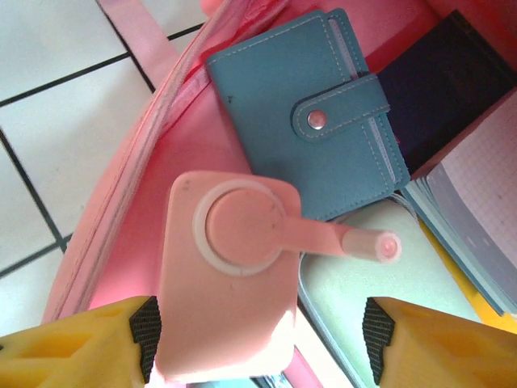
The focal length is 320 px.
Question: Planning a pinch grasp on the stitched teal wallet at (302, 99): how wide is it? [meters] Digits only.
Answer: 0.075

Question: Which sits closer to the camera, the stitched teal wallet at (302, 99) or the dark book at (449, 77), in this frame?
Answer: stitched teal wallet

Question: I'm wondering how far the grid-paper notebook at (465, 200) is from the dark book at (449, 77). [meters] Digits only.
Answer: 0.089

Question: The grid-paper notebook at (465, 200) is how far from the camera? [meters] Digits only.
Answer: 0.178

